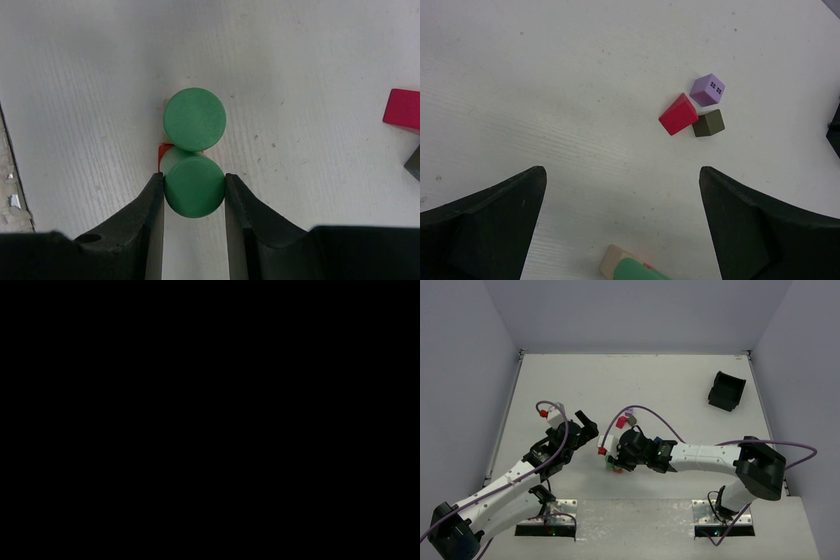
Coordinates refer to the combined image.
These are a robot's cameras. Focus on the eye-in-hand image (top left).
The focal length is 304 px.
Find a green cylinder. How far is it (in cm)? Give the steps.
Position in the image: (193, 187)
Edges: (194, 155), (194, 217)
Apparent span = 217 - 155 = 62 px
Actual span ≈ 2.9 cm
Depth = focal length × actual span / apparent span = 304 × 2.9 / 62 = 14.2 cm
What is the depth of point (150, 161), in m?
0.22
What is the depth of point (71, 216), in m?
0.22
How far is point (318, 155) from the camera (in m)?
0.24
